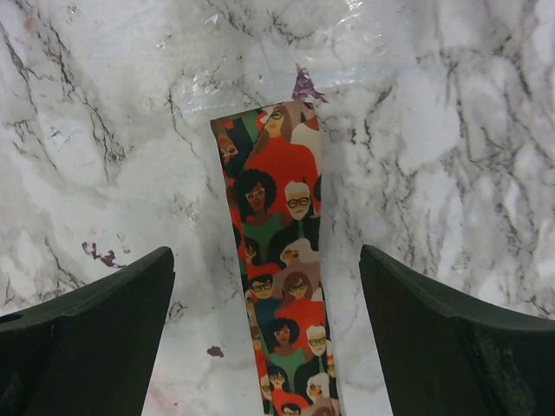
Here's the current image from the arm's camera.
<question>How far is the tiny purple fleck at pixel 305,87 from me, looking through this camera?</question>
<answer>The picture puts the tiny purple fleck at pixel 305,87 at a depth of 15.0 cm.</answer>
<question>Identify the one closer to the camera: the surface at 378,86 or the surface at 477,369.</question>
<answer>Of the surface at 378,86 and the surface at 477,369, the one in front from the camera's view is the surface at 477,369.</answer>
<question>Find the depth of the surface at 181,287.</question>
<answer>The surface at 181,287 appears at a camera distance of 18.5 cm.</answer>
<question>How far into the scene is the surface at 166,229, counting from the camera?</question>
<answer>The scene depth at the surface at 166,229 is 17.5 cm.</answer>
